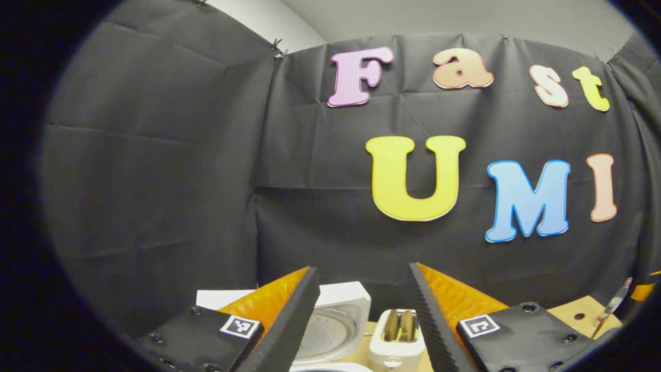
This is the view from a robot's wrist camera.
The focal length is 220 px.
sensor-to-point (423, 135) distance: 726 mm.
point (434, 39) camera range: 727 mm.
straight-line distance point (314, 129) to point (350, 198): 369 mm.
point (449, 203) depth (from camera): 666 mm.
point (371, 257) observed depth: 762 mm.
